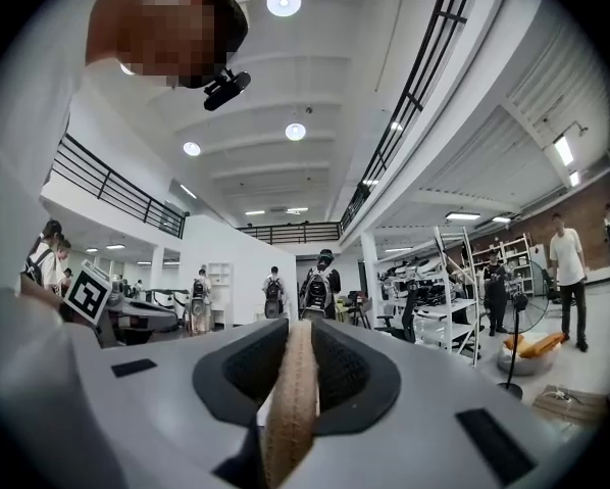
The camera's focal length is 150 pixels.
(1) Tell me how far into the scene the hall @ (229, 278) sits, measured from the camera. In centimetres, please. Use a full sentence.
Solution: Seen from the camera, the hall @ (229, 278) lies at a depth of 408 centimeters.
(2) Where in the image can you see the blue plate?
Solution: I can't find the blue plate in this picture.
